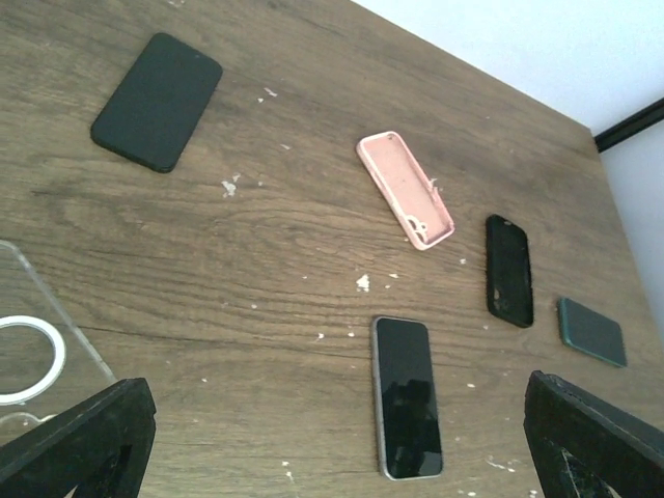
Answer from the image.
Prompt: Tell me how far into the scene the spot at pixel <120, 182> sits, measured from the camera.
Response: About 33.6 centimetres.

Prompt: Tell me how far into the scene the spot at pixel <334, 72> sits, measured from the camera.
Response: About 52.2 centimetres.

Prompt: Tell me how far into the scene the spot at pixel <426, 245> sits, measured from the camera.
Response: About 47.5 centimetres.

